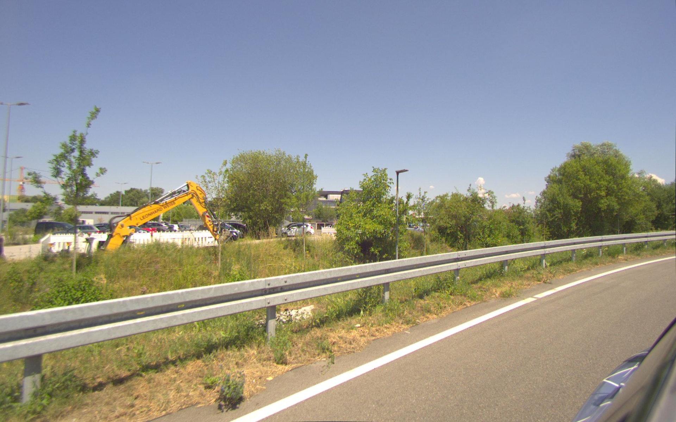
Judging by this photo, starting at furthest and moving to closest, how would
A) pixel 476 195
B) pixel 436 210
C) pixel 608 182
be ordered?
pixel 608 182
pixel 476 195
pixel 436 210

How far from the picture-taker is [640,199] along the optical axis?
3631 centimetres

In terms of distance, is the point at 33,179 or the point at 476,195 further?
the point at 476,195

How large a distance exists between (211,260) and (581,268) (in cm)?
1178

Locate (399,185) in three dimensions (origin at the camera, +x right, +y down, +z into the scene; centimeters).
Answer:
(316, -99, 1679)

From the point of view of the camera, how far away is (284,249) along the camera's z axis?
15.3 metres

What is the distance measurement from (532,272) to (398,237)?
8483 millimetres

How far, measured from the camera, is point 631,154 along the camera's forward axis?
1477 inches

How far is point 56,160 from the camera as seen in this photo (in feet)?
30.9

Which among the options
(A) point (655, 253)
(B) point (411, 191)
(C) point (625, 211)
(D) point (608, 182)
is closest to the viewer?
(A) point (655, 253)

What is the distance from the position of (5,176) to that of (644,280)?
118 ft

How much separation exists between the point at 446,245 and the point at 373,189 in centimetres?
792

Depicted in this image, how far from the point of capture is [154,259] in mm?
11518

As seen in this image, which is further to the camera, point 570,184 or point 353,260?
point 570,184

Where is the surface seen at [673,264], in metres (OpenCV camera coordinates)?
(9.47, 1.56, 9.74)

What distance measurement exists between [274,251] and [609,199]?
3463 cm

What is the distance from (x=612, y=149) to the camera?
3768 centimetres

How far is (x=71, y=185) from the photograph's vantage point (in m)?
10.4

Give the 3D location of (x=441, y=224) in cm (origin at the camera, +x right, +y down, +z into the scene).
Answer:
(726, 112, 2345)

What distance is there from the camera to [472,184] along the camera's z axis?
23.2 m

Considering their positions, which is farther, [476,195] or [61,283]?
[476,195]

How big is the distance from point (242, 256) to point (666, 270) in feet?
41.5

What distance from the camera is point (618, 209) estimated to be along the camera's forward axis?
4136 cm
